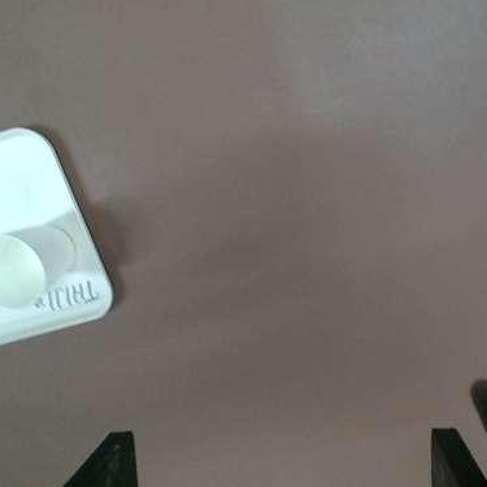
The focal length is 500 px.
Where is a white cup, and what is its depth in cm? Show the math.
Position in the image: (11, 268)
Opposite edges: (16, 232), (30, 304)
Apparent size = √((30 − 16)² + (304 − 232)²) = 73 px
Physical size ≈ 7.2 cm
Depth = focal length × physical size ÷ apparent size = 500 × 7.2 ÷ 73 = 49.3 cm
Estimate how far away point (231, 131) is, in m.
0.517
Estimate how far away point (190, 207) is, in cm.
54.2
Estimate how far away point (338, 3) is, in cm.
47.9
